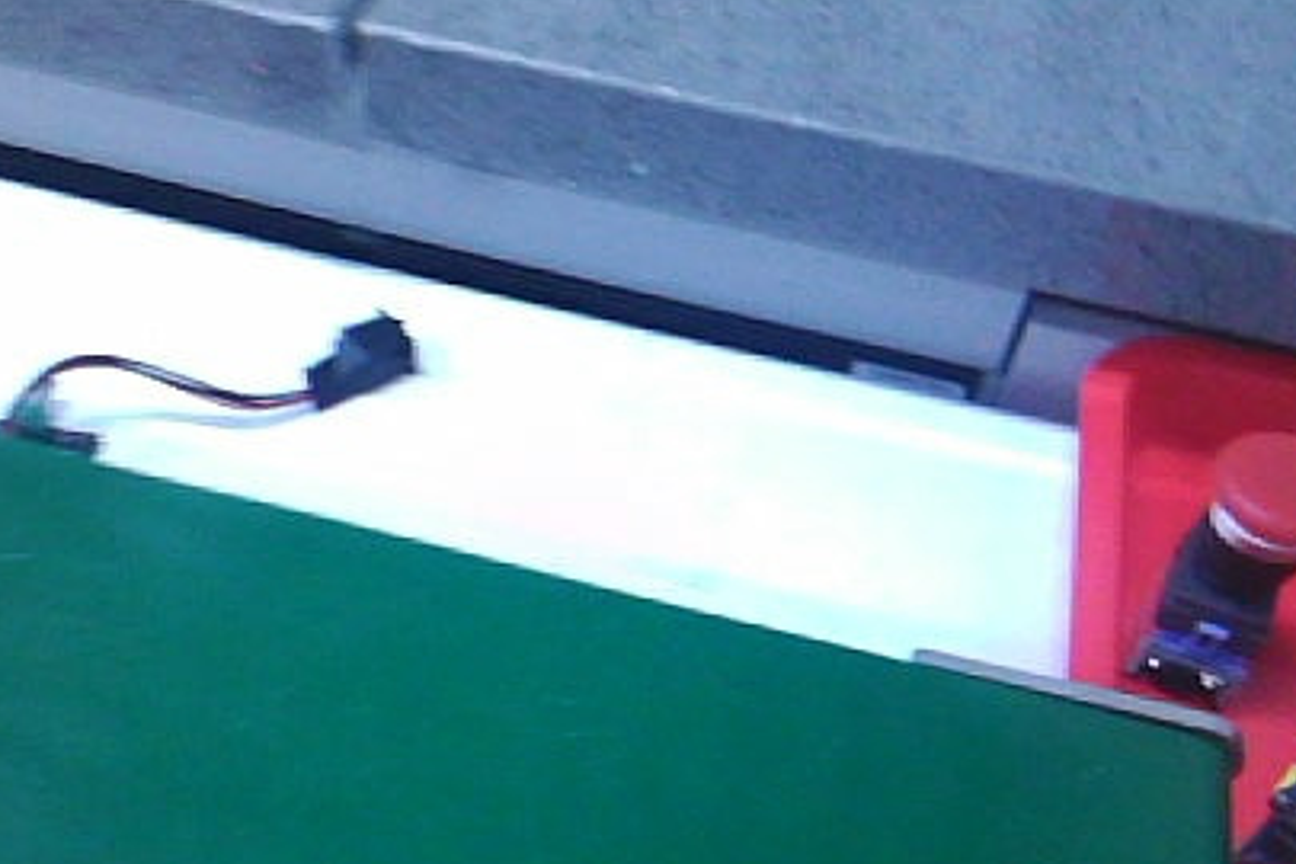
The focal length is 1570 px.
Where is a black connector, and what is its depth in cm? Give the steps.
Location: (372, 353)
Endpoints: (309, 379), (410, 339)
Span in pixels = sqrt((410 - 309)^2 + (379 - 339)^2) = 109 px
Physical span: about 3.7 cm
Depth = focal length * physical span / span in pixels = 1570 * 3.7 / 109 = 53.3 cm
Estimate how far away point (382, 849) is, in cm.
34.3
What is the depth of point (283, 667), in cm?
36.9
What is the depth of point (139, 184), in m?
0.569
